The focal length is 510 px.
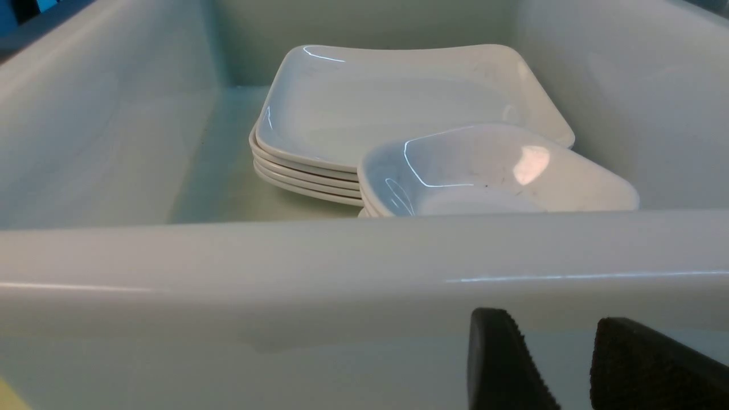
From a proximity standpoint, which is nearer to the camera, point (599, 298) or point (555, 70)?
point (599, 298)

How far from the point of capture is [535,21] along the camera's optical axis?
1.703ft

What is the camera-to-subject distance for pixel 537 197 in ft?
0.974

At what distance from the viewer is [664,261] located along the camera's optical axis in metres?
0.132

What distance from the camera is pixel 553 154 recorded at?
29.9cm

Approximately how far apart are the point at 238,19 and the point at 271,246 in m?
0.448

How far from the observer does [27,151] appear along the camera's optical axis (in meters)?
0.230

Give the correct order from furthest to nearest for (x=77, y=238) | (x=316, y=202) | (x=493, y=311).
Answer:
(x=316, y=202) > (x=77, y=238) > (x=493, y=311)

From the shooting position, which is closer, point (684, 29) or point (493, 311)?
point (493, 311)

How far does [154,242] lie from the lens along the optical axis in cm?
13.8

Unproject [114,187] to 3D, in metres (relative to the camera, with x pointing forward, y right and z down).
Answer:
(0.313, -0.153, -0.014)

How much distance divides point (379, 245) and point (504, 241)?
0.033m

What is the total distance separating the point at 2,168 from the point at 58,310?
0.389 feet

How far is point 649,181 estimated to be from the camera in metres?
0.340

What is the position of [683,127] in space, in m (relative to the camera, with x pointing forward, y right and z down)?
(0.306, 0.187, -0.049)

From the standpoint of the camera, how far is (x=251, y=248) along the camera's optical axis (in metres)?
0.136

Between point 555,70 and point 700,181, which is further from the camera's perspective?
point 555,70

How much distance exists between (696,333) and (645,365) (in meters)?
0.058

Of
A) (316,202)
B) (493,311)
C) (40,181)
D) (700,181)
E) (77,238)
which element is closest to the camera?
(493,311)

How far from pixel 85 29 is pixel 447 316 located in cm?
28.1

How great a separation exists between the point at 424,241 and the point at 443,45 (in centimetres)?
48.0

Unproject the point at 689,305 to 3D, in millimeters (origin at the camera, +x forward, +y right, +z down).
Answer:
(133, 83, 24)

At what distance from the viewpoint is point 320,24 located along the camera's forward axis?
1.772 ft
